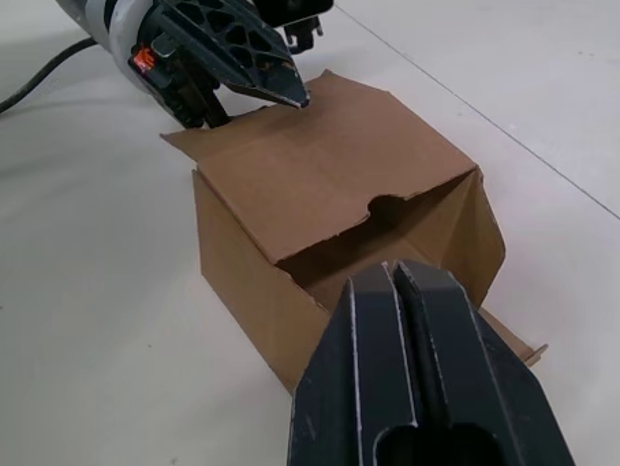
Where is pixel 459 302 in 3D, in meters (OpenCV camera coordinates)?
(0.021, 0.010, 0.074)

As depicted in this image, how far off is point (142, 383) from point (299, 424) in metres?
0.192

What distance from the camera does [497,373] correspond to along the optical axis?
6.4 cm

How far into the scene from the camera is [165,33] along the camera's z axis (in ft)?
0.802

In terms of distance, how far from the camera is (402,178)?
0.752ft

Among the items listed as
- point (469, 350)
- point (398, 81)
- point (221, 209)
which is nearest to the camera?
point (469, 350)

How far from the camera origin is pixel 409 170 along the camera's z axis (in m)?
0.233

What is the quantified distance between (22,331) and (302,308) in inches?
5.60

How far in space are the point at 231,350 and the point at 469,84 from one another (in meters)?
0.288

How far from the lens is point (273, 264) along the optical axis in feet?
0.640

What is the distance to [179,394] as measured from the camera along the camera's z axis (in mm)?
233

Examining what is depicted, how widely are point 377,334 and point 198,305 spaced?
20.9 cm

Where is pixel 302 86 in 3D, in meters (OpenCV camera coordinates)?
(-0.003, -0.061, 0.229)

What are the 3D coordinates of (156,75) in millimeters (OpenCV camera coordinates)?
(-70, -72, 254)

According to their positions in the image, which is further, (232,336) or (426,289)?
(232,336)

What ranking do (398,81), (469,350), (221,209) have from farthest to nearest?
(398,81) > (221,209) > (469,350)

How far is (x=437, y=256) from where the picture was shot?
268mm

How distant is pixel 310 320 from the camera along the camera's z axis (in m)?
0.193

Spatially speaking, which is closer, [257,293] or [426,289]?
[426,289]

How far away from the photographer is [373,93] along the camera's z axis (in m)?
0.268

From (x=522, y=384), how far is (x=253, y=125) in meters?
0.202

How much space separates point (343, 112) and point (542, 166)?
175 mm

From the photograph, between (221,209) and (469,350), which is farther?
(221,209)
